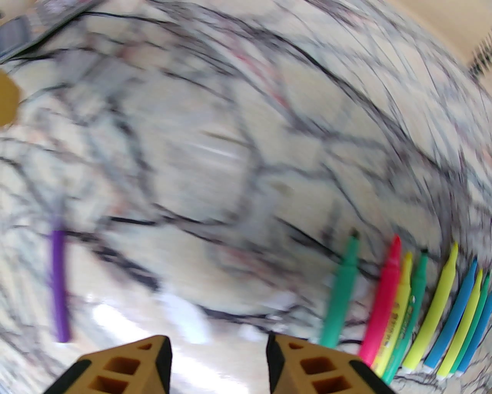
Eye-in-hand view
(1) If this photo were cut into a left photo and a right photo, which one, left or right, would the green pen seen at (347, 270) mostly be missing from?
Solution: Left.
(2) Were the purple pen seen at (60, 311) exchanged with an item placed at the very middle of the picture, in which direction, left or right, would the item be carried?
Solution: Left.
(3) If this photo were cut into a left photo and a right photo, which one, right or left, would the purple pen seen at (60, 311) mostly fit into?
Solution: Left.
